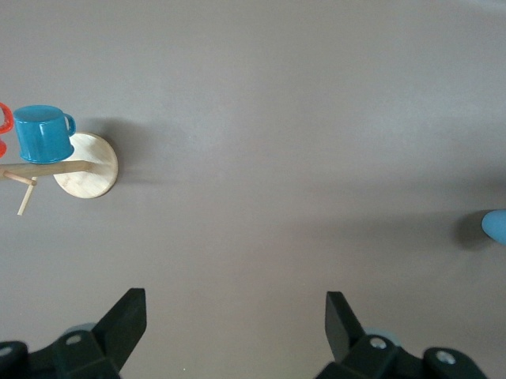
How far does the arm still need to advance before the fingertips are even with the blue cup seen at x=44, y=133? 0.299 m
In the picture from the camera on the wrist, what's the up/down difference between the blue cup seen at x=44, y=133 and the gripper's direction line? up 0.125 m
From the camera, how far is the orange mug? 0.382 m
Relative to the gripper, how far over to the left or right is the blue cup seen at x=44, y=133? left 0.304 m
